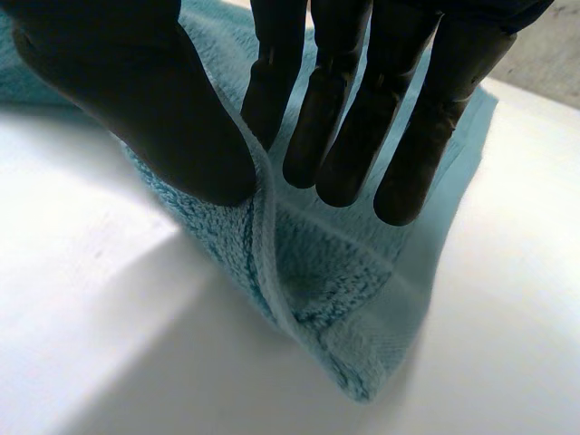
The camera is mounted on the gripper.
Input: Please tell me the depth of pixel 559,82 as seen from the camera. Roughly is fine. Answer in a sentence.
Output: Pixel 559,82 is at a depth of 21 inches.
Input: Give me the direct distance from pixel 578,315 to pixel 568,109. Roughly is fine. Answer in a sentence.
Output: The straight-line distance between pixel 578,315 and pixel 568,109 is 18 inches.
Input: At what distance from the camera does pixel 577,350 appear? Roughly is fine. Answer in a sentence.
Output: Pixel 577,350 appears at a camera distance of 7 inches.
Input: how far apart pixel 559,82 and pixel 575,88
Roughly is fine. Answer in a sentence.
Output: The distance from pixel 559,82 to pixel 575,88 is 1 inch.
Input: how far away is pixel 578,315 from the camera in this shot
Roughly is fine. Answer in a sentence.
Output: The distance from the camera to pixel 578,315 is 8 inches.
